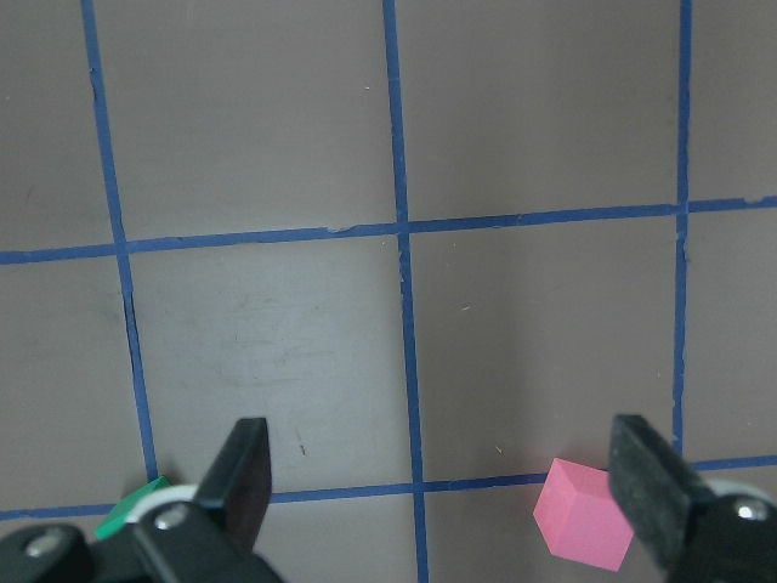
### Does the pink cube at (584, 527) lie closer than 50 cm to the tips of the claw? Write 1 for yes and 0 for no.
1

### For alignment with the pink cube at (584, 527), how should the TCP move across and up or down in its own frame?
right by 13.3 cm, down by 21.2 cm

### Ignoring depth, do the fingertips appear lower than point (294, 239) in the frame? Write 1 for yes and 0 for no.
1

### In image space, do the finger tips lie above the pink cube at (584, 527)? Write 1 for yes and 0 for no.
1

